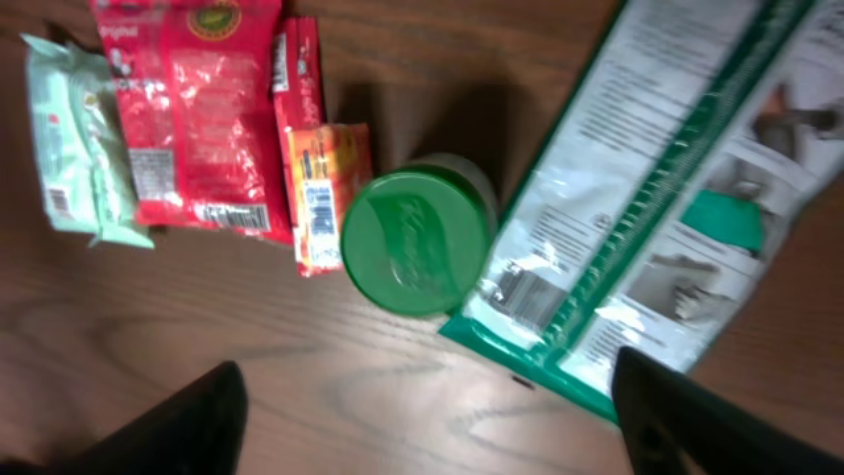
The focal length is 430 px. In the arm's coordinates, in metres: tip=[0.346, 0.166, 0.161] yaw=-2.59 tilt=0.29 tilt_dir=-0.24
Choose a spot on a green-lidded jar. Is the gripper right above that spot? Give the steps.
Green-lidded jar: at (420, 223)
Going straight down, the gripper lands at: (462, 274)
Error right in the image ≈ -0.018 m
Error up in the image ≈ 0.020 m
Image right, in the arm's axes = (cos(yaw), sin(yaw)) = (cos(-2.59), sin(-2.59)) = (-0.852, -0.524)
Image up, in the arm's axes = (-sin(yaw), cos(yaw)) = (0.524, -0.852)
Move = error right * image right + error up * image up = -0.018 * (-0.852, -0.524) + 0.020 * (0.524, -0.852) = (0.026, -0.008) m
Goal = tip + move = (0.346, 0.166) + (0.026, -0.008) = (0.372, 0.158) m
Distance to move = sqrt(0.026^2 + (-0.008)^2) = 0.027 m
Lined up (within 0.02 m)? 0.027 >= 0.02, so no
